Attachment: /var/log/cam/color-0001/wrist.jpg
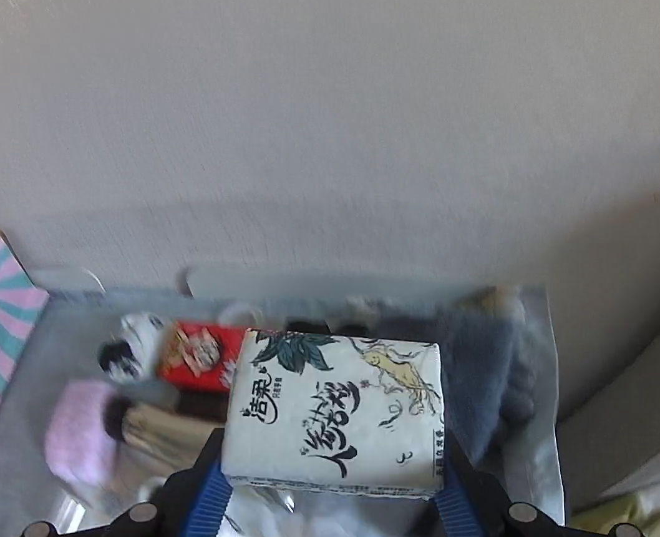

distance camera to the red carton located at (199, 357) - 25.7 cm
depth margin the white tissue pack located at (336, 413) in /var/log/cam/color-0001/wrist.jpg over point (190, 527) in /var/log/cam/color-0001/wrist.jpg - 3.1 cm
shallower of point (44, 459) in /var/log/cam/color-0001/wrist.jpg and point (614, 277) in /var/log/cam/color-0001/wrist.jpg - point (44, 459) in /var/log/cam/color-0001/wrist.jpg
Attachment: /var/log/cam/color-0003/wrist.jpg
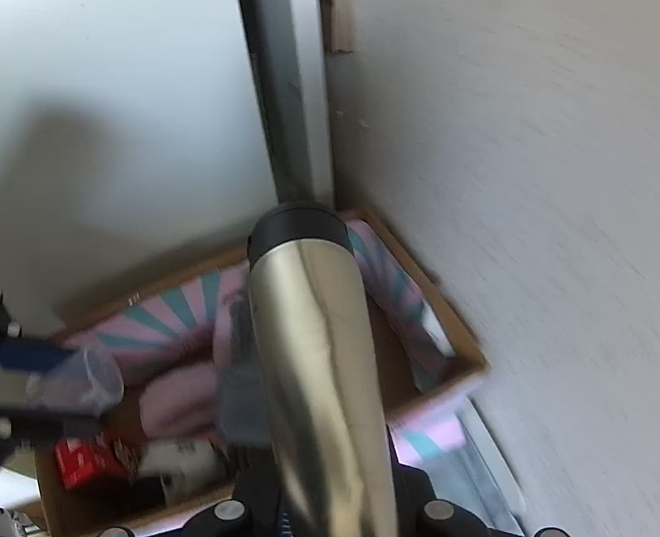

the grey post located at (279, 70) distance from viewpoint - 32.0 cm
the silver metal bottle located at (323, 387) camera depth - 7.2 cm
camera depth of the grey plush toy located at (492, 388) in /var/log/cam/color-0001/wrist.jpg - 20.6 cm
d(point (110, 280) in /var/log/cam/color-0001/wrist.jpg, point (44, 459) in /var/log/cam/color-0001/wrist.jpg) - 18.1 cm
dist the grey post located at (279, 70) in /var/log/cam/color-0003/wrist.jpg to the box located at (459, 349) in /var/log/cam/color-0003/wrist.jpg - 28.3 cm
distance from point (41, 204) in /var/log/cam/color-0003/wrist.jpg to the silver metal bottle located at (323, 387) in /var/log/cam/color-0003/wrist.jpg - 32.9 cm
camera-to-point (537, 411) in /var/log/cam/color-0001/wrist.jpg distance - 20.7 cm
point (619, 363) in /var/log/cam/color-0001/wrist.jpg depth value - 35.2 cm
